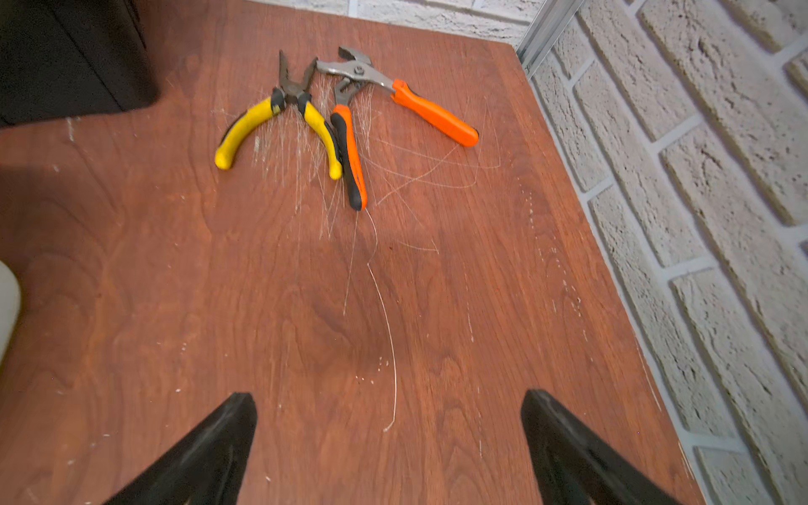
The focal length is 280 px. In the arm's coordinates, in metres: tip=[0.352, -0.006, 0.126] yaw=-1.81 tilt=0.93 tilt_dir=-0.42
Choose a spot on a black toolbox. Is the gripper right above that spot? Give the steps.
Black toolbox: at (65, 57)
Spot straight below the gripper: (355, 402)
Offset right in the picture ≈ -0.218 m
Offset up in the picture ≈ 0.196 m
Picture right, in the arm's axes = (cos(yaw), sin(yaw)) = (cos(-1.81), sin(-1.81)) = (-0.237, -0.972)
Picture up, in the arm's axes = (-sin(yaw), cos(yaw)) = (0.972, -0.237)
Move = offset right × picture right + offset up × picture up = -0.218 × (-0.237, -0.972) + 0.196 × (0.972, -0.237) = (0.242, 0.165) m
New position = tip + move = (0.352, -0.006) + (0.242, 0.165) = (0.594, 0.159) m
Length of the move = √(0.242² + 0.165²) = 0.293 m
Lined up (within 0.02 m)? 0.293 ≥ 0.02, so no
